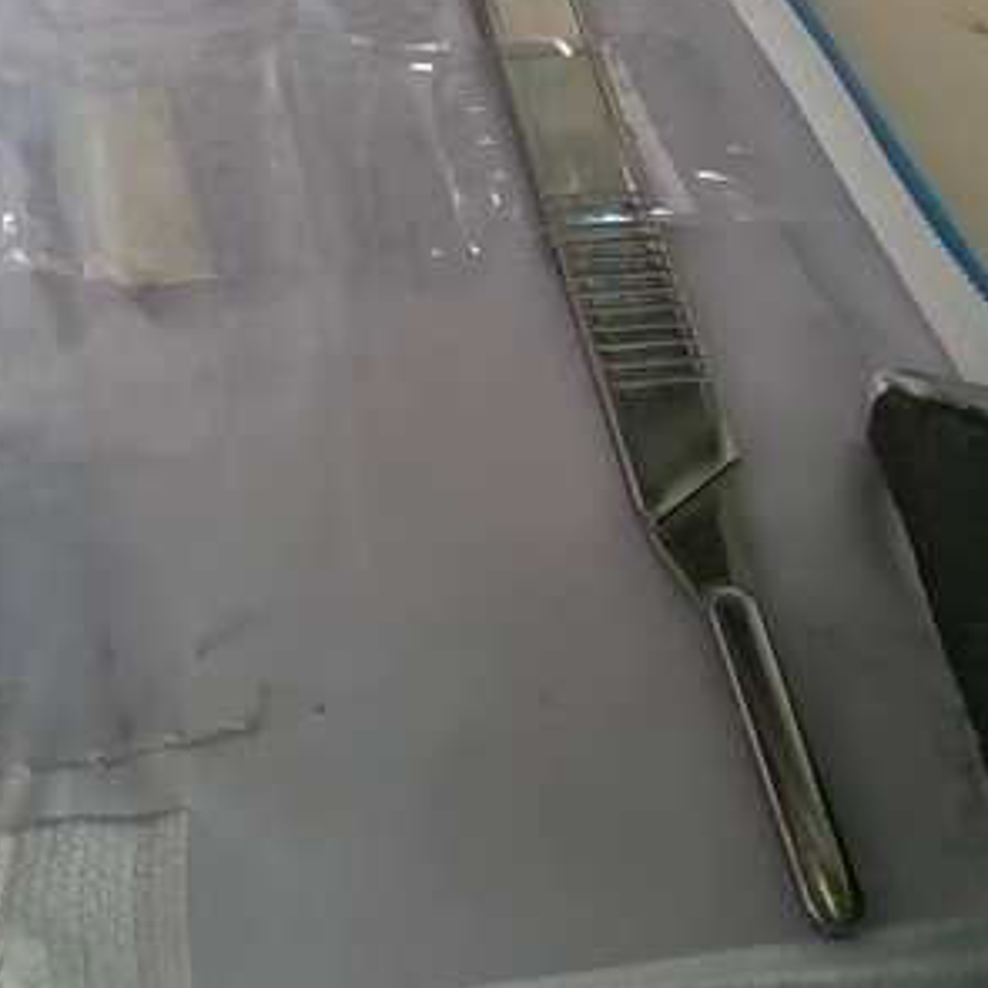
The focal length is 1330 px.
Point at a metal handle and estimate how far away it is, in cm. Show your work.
Location: (822, 869)
Edges: (720, 588), (843, 928)
Apparent size = √((843 - 720)² + (928 - 588)²) = 362 px
True size ≈ 2.3 cm
Depth = focal length × true size / apparent size = 1330 × 2.3 / 362 = 8.5 cm
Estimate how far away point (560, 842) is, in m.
0.080
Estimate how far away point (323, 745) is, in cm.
8.5
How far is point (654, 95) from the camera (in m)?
0.130
